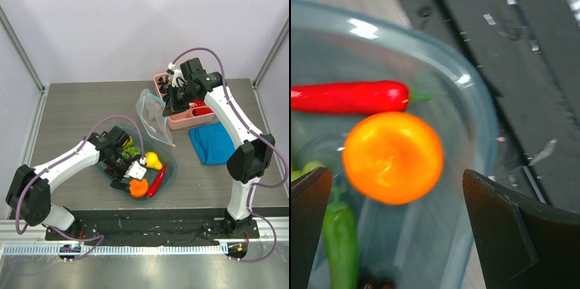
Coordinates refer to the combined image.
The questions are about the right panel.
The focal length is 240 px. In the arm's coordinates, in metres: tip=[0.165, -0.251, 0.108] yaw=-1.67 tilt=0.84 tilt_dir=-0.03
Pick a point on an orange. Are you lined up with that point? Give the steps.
Orange: pixel (392, 158)
Spot straight below the gripper: (400, 167)
Gap right in the image: about -0.007 m
Gap up in the image: about 0.007 m
Image right, in the arm's axes = (cos(yaw), sin(yaw)) = (cos(-1.67), sin(-1.67)) = (-0.099, -0.995)
Image up, in the arm's axes = (-sin(yaw), cos(yaw)) = (0.995, -0.099)
Move = gap right * image right + gap up * image up = -0.007 * (-0.099, -0.995) + 0.007 * (0.995, -0.099) = (0.008, 0.006) m
Target = tip + move = (0.165, -0.251) + (0.008, 0.006) = (0.173, -0.245) m
Length of the move = sqrt(0.008^2 + 0.006^2) = 0.010 m
Lined up (within 0.02 m)? 0.010 < 0.02, so yes
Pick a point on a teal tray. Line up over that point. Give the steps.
Teal tray: pixel (476, 126)
Spot straight below the gripper: (400, 167)
Gap right in the image: about 0.074 m
Gap up in the image: about 0.034 m
Image right, in the arm's axes = (cos(yaw), sin(yaw)) = (cos(-1.67), sin(-1.67)) = (-0.099, -0.995)
Image up, in the arm's axes = (-sin(yaw), cos(yaw)) = (0.995, -0.099)
Move = gap right * image right + gap up * image up = 0.074 * (-0.099, -0.995) + 0.034 * (0.995, -0.099) = (0.027, -0.077) m
Target = tip + move = (0.165, -0.251) + (0.027, -0.077) = (0.192, -0.328) m
Length of the move = sqrt(0.027^2 + (-0.077)^2) = 0.082 m
Lined up already (within 0.02 m)? 0.082 >= 0.02, so no
